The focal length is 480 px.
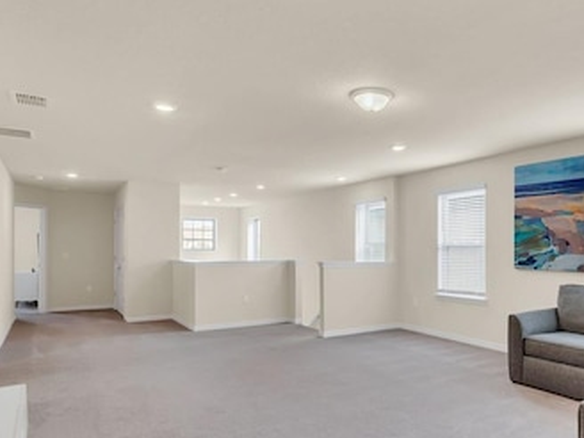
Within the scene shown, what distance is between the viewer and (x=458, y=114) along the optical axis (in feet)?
12.8

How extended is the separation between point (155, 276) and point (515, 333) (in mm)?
6538

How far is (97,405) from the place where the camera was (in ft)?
13.3

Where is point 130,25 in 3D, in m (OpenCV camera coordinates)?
(-0.77, -0.97, 2.69)

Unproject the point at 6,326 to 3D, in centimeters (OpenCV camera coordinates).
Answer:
(-382, 153, 742)

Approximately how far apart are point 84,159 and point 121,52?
3.90m

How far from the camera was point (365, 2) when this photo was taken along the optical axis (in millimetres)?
2235

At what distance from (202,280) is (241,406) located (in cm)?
395

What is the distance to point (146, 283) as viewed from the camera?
28.9 ft

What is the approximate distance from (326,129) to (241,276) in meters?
3.97

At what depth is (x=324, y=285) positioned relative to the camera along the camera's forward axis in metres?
6.63

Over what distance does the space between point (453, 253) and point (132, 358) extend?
4105 mm

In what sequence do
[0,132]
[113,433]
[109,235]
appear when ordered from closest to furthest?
[113,433] → [0,132] → [109,235]

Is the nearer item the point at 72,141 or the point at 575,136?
the point at 575,136

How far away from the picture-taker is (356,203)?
8.22 metres

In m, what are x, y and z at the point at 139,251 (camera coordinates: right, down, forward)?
(-2.47, 0.60, 8.78)

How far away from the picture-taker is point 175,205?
353 inches

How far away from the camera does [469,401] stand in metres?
3.58

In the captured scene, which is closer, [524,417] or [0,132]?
[524,417]

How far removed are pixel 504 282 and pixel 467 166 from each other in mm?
1592

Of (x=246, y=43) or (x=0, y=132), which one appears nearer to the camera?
(x=246, y=43)

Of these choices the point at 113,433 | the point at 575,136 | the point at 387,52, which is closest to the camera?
the point at 387,52

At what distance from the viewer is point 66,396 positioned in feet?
14.2
